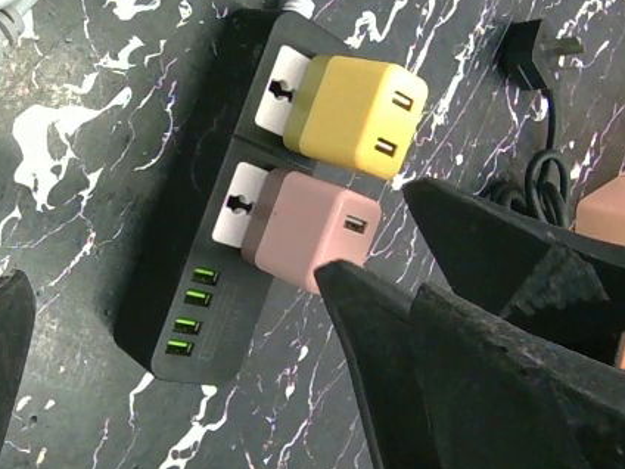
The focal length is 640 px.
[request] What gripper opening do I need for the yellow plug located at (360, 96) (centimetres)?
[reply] 4.8
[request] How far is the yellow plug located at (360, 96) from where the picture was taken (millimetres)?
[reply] 232
